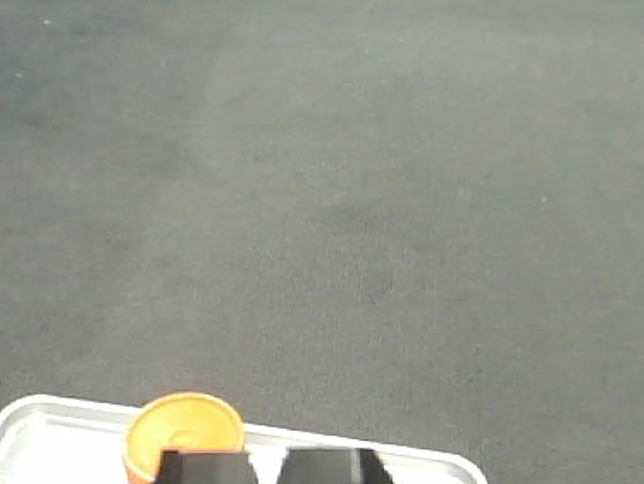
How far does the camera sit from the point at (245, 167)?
0.614 m
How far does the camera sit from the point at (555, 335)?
0.477 m
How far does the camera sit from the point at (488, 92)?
0.704 m
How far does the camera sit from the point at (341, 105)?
0.686 m
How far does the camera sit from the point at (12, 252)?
0.529 m
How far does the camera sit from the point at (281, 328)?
0.479 m
